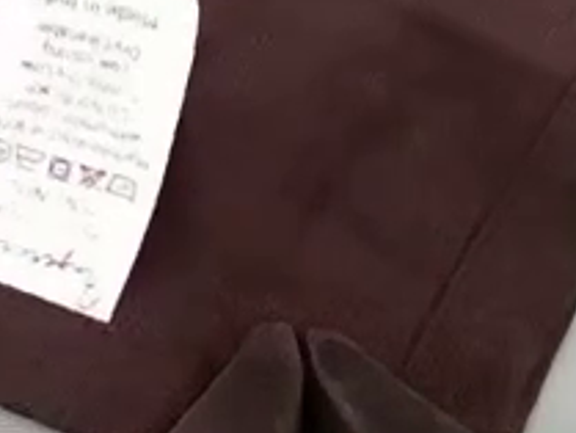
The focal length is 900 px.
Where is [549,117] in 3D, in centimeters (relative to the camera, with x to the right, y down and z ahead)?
(3.7, -1.4, 13.2)

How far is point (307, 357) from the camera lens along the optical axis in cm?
9.8

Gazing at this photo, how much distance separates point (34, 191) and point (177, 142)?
0.022 metres

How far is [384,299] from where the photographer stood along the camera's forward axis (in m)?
0.125

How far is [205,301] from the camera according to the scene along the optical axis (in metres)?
0.125

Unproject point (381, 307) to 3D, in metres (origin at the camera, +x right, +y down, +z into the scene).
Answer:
(0.013, 0.013, 0.124)

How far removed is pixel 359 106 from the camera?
13.2 cm

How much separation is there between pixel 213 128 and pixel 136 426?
0.044 m

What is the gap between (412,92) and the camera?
0.133 metres

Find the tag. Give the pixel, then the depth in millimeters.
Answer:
(64, 128), 125 millimeters

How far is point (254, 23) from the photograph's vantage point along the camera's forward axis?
13.5 centimetres

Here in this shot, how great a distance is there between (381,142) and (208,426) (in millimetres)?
64

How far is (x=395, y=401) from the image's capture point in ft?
0.283

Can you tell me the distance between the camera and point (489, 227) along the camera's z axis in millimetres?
128

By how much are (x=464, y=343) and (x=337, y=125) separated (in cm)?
3.6
